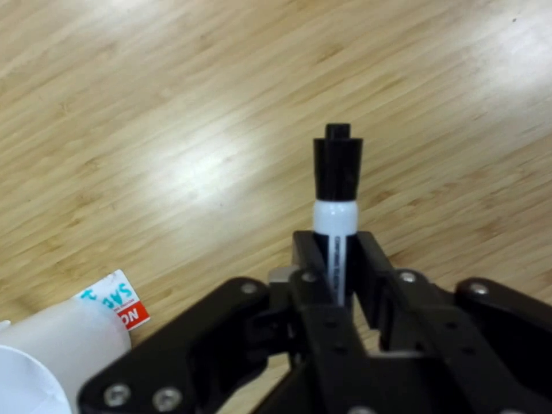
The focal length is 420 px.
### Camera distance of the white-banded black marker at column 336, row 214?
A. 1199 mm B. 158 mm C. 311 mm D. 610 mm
B.

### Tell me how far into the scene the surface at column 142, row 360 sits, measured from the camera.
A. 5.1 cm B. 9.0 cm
B.

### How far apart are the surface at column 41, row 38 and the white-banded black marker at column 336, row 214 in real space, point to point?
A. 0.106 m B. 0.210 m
B.

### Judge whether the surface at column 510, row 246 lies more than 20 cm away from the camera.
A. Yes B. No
A.

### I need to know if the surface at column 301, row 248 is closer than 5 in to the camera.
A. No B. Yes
A.

